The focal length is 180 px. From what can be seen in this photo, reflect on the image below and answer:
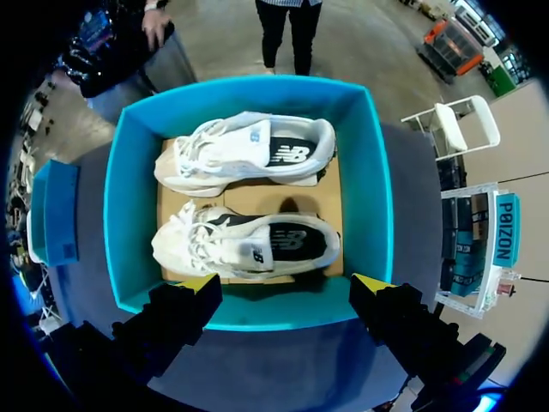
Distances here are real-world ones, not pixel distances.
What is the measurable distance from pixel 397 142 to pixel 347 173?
0.201 m

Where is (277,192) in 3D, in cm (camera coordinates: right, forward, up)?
(-1.6, 31.0, 3.1)

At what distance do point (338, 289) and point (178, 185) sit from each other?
0.292m

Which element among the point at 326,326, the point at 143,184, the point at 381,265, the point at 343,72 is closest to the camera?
the point at 381,265

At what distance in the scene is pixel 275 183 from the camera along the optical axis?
12.20 inches

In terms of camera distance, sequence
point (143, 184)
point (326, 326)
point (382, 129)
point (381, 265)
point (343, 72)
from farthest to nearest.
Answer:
point (343, 72)
point (382, 129)
point (326, 326)
point (143, 184)
point (381, 265)

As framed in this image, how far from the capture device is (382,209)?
0.197m

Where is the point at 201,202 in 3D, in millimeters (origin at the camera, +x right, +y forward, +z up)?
(-151, 294, 16)

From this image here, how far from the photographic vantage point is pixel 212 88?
0.183 metres

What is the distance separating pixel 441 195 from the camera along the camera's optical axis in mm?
357

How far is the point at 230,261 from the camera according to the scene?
209mm

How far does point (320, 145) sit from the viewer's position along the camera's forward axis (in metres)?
0.201

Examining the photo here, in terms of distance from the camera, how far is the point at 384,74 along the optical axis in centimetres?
126.1

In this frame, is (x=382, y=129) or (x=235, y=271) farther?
(x=382, y=129)

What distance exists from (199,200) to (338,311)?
0.912 feet

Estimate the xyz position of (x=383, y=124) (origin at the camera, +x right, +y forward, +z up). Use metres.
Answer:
(0.230, 0.350, 0.207)

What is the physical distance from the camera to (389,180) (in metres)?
0.187

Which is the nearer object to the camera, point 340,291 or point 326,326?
point 340,291

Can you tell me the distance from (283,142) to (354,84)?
14.3 centimetres

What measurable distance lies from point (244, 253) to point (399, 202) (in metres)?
0.332

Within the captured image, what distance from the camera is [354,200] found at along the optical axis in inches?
10.58

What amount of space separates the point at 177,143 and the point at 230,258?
176mm

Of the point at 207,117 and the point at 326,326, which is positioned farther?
the point at 326,326
